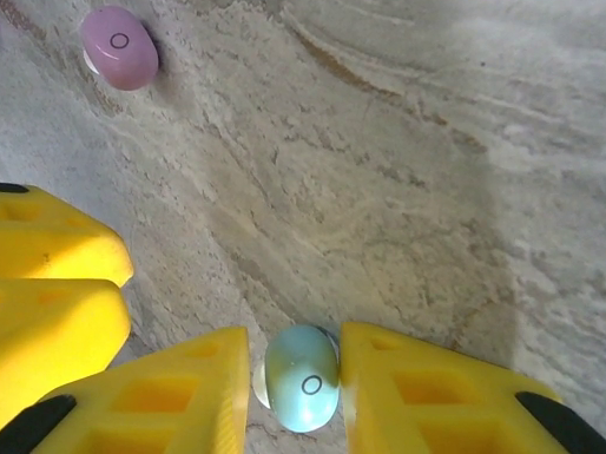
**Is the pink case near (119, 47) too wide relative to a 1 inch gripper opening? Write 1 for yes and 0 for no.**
0

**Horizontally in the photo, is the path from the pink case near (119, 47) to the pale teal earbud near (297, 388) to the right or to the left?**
right

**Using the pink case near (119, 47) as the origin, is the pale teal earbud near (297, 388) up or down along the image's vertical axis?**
down

